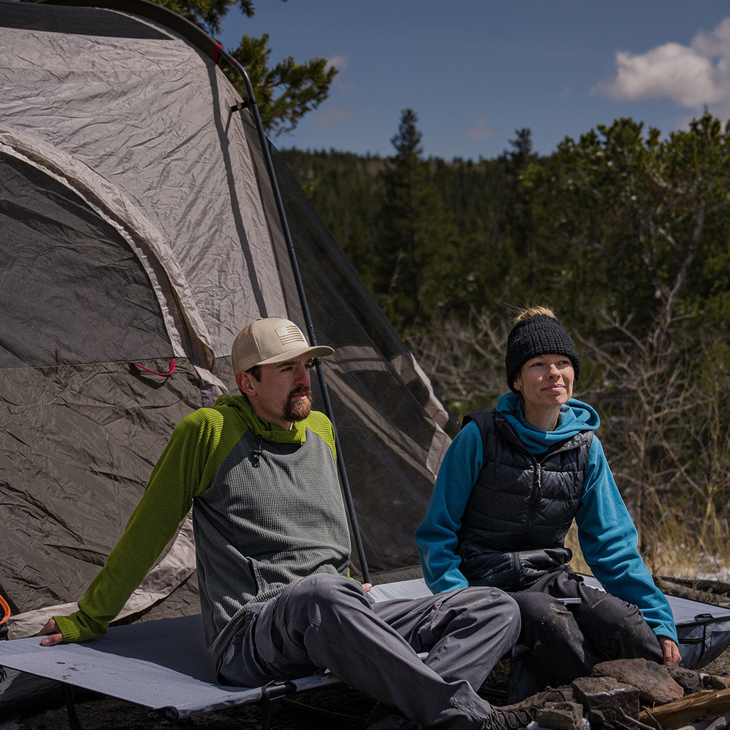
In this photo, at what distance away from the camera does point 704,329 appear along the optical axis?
35.7 ft

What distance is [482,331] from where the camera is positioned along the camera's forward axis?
1078 cm

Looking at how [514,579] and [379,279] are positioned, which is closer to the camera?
[514,579]

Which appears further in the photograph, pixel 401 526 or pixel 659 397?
pixel 659 397

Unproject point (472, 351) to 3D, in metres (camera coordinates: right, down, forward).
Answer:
(1.75, -0.22, 14.25)

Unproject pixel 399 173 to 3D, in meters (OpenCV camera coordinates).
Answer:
(1.33, -7.47, 34.02)

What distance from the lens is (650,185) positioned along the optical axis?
11378mm

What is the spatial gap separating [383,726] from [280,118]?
6.42 metres

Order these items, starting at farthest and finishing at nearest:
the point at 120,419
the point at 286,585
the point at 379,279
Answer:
the point at 379,279 → the point at 120,419 → the point at 286,585

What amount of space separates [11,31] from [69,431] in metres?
1.62

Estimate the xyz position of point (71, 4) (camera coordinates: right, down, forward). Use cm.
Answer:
(-146, -180, 435)

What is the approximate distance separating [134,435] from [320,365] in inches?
30.3

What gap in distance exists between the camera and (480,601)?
2.31m

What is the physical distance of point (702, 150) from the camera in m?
11.1

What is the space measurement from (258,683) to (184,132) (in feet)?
7.79

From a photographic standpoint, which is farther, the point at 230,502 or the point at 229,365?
the point at 229,365

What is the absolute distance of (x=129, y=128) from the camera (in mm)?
3530

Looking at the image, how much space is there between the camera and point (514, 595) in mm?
2489

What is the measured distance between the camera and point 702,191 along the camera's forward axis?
36.7 ft

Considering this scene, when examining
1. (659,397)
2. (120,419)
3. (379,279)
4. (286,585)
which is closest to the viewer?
(286,585)

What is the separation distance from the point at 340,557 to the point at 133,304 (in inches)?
56.9

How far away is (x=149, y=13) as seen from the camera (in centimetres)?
395

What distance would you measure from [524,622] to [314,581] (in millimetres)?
684
